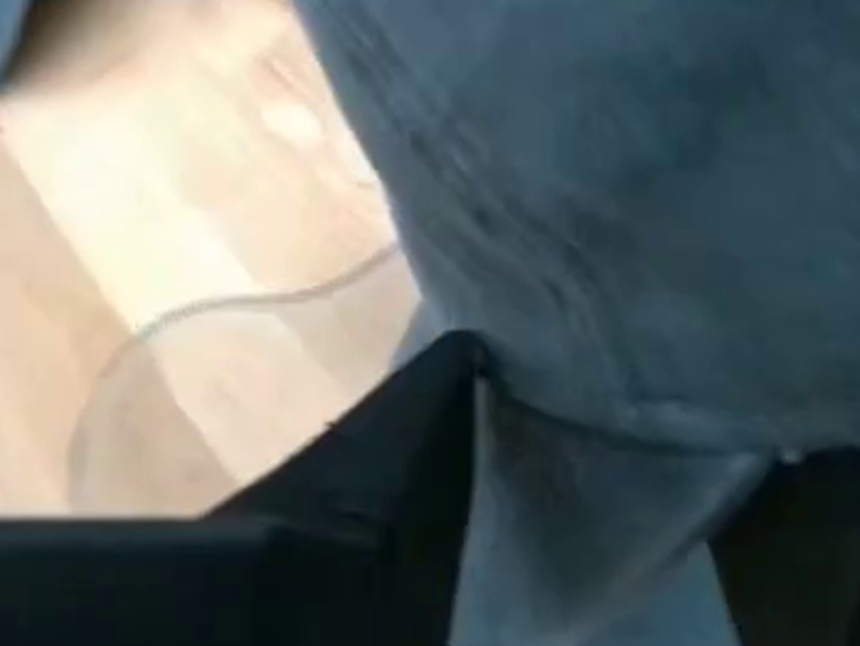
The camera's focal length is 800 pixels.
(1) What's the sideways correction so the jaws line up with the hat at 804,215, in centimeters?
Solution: 1.9 centimeters to the right
